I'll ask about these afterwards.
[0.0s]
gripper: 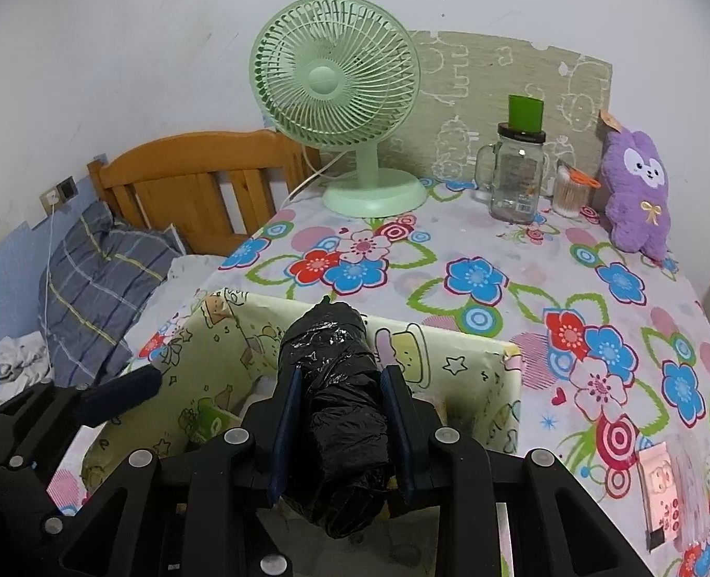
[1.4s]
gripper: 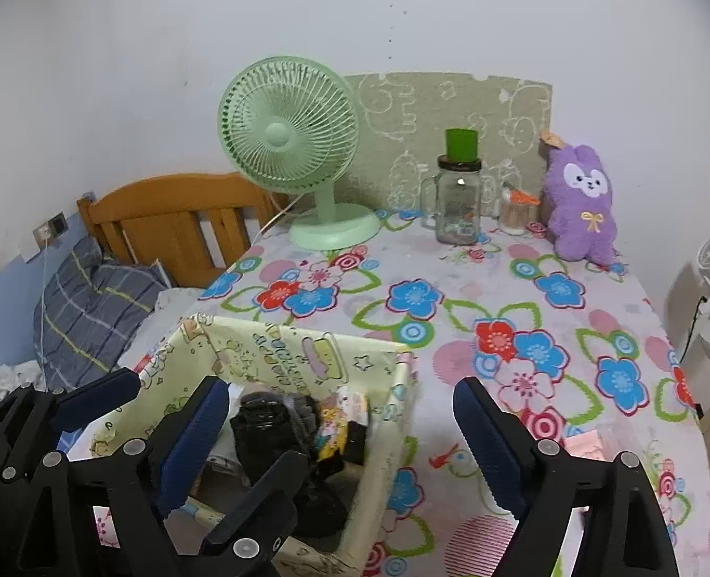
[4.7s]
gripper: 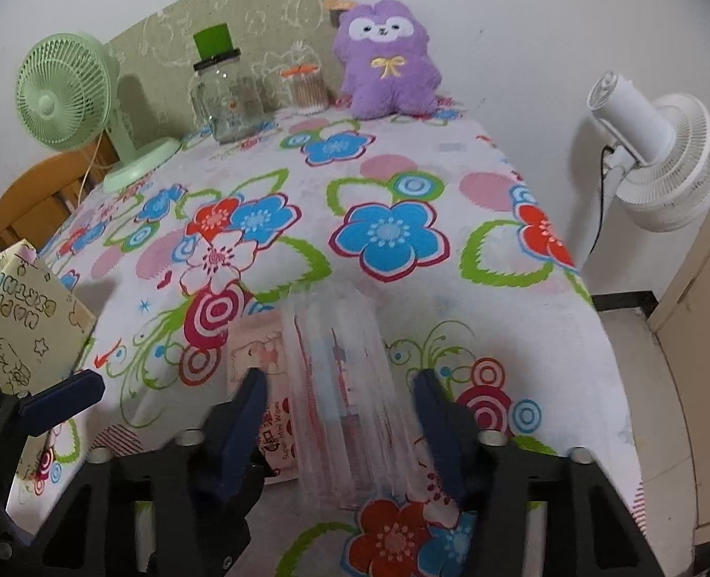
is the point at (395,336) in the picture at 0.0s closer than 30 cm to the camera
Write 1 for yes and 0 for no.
1
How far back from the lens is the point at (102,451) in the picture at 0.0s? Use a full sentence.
The distance from the camera to the point at (102,451) in the picture at 0.0s is 11.5 cm.
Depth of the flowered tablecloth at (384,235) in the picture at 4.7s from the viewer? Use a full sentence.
By my estimate, the flowered tablecloth at (384,235) in the picture at 4.7s is 21.7 cm from the camera.
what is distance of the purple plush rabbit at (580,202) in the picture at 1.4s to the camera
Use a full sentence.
The distance from the camera to the purple plush rabbit at (580,202) in the picture at 1.4s comes out to 41.8 cm.
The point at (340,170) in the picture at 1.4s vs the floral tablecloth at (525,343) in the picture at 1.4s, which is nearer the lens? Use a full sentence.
When the point at (340,170) in the picture at 1.4s and the floral tablecloth at (525,343) in the picture at 1.4s are compared by distance to the camera, the closer is the floral tablecloth at (525,343) in the picture at 1.4s.
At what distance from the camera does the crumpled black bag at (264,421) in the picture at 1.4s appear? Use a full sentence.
From where the picture was taken, the crumpled black bag at (264,421) in the picture at 1.4s is about 17.7 cm away.
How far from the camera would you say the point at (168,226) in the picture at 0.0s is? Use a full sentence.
The depth of the point at (168,226) in the picture at 0.0s is 89.0 cm.
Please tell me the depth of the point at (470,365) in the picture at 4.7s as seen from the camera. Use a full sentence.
Measured from the camera, the point at (470,365) in the picture at 4.7s is 14.5 cm away.
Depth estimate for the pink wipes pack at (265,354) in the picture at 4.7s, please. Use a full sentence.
Looking through the camera, the pink wipes pack at (265,354) in the picture at 4.7s is about 15.3 cm away.
